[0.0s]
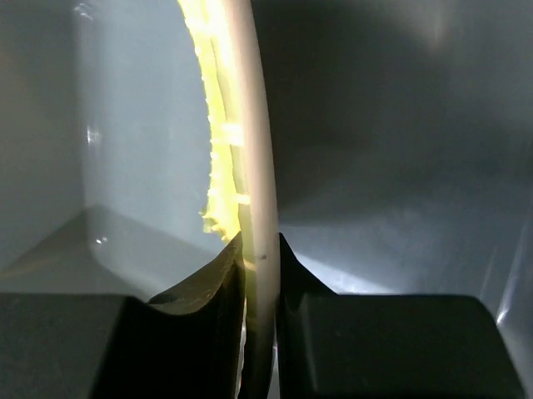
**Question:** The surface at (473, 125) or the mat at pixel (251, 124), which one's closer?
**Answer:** The mat at pixel (251, 124)

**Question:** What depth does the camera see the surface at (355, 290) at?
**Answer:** Roughly 222 millimetres

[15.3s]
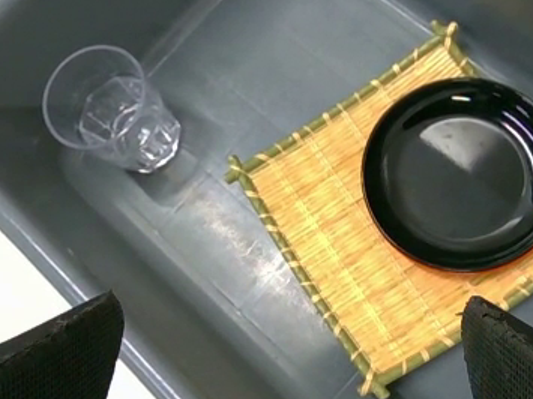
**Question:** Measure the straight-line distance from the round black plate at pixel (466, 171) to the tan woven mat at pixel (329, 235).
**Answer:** Roughly 118 millimetres

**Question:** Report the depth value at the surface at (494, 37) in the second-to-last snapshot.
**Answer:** Roughly 157 millimetres

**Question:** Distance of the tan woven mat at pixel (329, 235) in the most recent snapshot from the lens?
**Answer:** Roughly 472 millimetres

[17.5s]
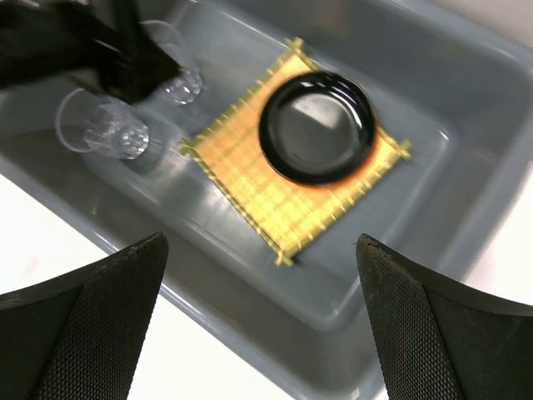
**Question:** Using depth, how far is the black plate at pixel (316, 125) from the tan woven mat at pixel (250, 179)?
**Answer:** Roughly 115 millimetres

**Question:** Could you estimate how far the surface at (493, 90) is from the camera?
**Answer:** Roughly 316 millimetres

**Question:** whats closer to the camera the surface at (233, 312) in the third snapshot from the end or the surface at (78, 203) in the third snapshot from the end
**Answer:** The surface at (233, 312) in the third snapshot from the end

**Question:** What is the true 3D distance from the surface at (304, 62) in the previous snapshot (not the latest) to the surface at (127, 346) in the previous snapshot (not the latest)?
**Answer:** Roughly 290 millimetres

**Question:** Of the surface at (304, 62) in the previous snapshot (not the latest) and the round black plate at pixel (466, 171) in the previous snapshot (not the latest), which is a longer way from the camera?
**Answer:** The surface at (304, 62) in the previous snapshot (not the latest)

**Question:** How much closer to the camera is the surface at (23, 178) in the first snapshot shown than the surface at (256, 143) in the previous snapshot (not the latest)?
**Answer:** 178 millimetres

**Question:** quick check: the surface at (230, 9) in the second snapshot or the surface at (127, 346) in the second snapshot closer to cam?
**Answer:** The surface at (127, 346) in the second snapshot

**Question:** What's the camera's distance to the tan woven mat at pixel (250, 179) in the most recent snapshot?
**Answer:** Roughly 450 millimetres

